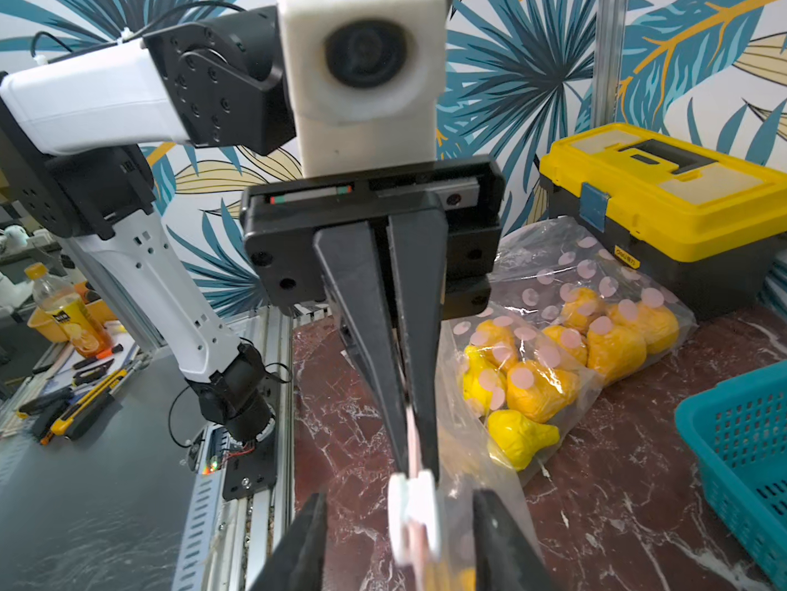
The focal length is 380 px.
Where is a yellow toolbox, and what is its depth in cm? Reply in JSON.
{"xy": [695, 214], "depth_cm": 44.2}
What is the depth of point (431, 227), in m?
0.128
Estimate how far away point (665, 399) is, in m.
0.471
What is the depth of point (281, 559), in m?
0.071
